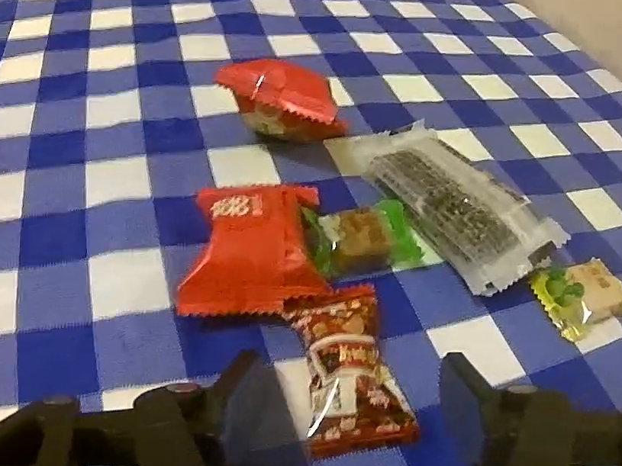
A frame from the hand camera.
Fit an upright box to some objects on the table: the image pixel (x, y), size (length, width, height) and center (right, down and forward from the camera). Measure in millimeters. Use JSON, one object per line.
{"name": "red snack packet", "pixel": [255, 259], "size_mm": [55, 46, 25], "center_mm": [-19, 5, 194]}

